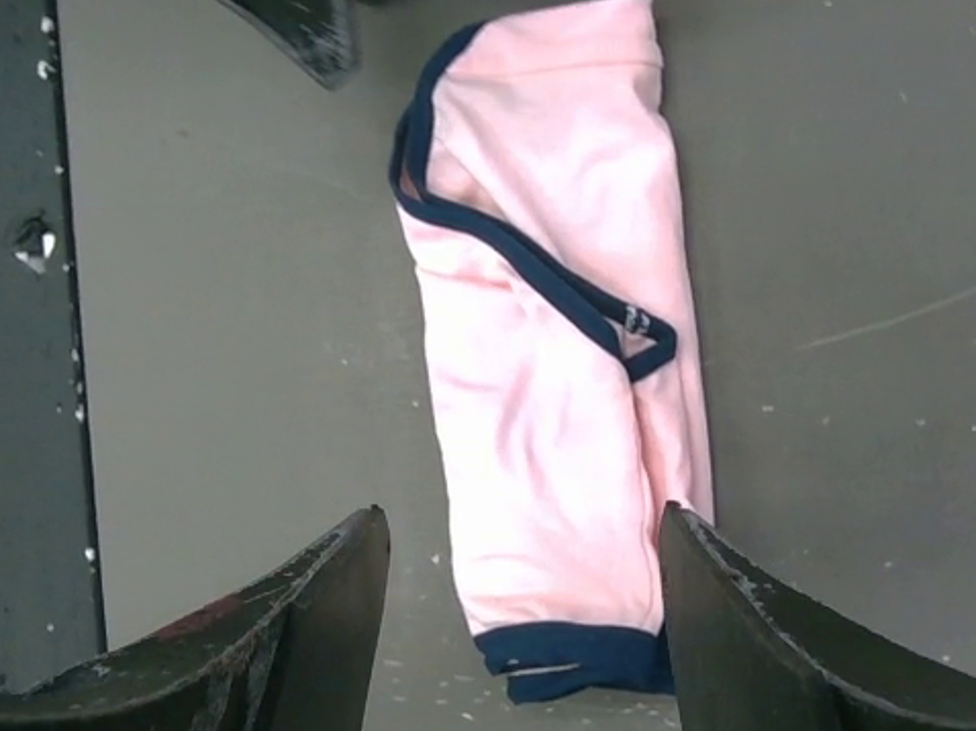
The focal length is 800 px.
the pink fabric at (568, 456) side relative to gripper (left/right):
right
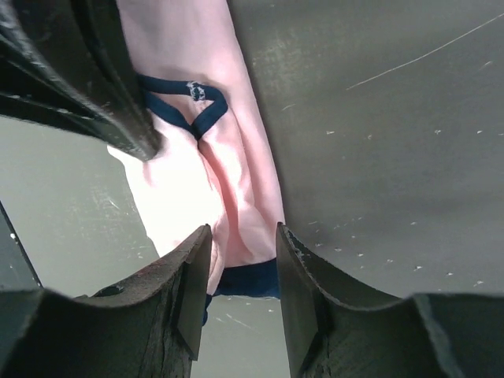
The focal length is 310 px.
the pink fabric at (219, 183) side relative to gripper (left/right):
left
